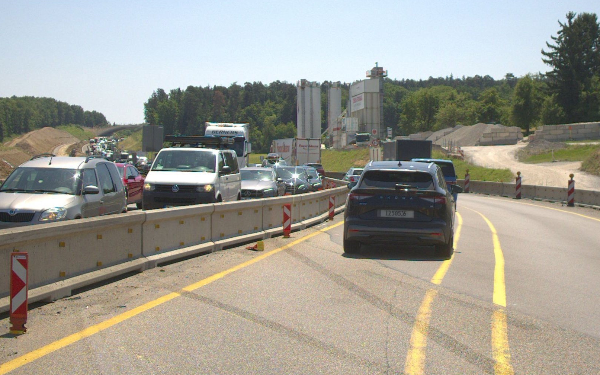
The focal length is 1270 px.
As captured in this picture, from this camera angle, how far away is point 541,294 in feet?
50.8

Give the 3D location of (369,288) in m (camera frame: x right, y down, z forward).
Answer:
(0.85, 1.22, 15.55)

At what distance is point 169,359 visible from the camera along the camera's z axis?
9.87m

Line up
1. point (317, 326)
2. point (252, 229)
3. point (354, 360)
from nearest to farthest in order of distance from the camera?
point (354, 360) < point (317, 326) < point (252, 229)

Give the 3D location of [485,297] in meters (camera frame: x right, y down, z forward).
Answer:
(2.14, 1.26, 14.73)

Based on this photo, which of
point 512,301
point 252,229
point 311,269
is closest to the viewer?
point 512,301

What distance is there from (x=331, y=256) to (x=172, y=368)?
11589mm

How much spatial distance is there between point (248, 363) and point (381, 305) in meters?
4.21

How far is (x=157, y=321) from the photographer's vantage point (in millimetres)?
12080

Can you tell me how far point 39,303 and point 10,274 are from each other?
4.42 feet

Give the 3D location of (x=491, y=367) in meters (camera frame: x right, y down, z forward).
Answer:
(1.45, 1.36, 9.64)

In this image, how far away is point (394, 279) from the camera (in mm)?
16763

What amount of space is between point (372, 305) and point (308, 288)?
6.41ft

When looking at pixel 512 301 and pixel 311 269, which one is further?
pixel 311 269

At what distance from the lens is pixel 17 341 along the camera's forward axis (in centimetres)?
1064

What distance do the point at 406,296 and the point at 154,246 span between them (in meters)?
4.50

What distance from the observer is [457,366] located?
9557mm

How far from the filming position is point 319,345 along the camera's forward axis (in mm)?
10627

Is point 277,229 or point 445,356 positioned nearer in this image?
point 445,356

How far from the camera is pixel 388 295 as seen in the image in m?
14.8

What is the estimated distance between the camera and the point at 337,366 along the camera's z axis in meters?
9.57

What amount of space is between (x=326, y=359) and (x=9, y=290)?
3.74 meters
